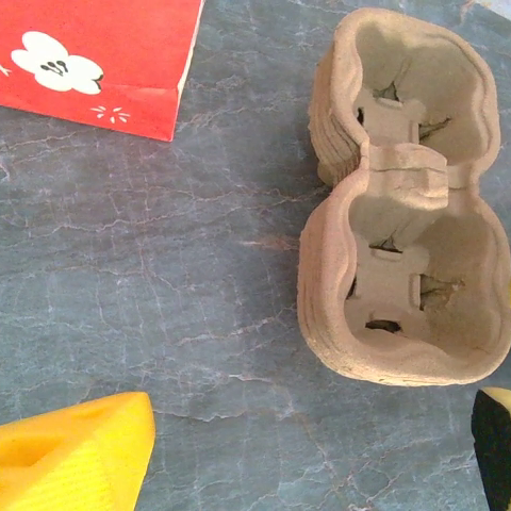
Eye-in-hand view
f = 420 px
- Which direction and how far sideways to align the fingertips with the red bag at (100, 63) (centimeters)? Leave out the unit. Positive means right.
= -9.4
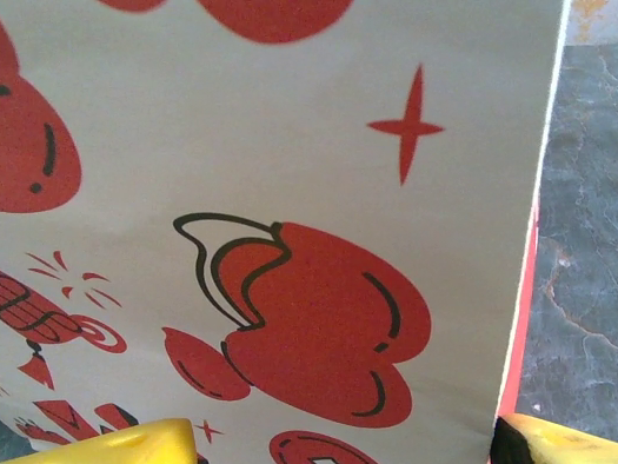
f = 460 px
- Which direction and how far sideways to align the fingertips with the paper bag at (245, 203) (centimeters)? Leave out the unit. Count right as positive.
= -1.3
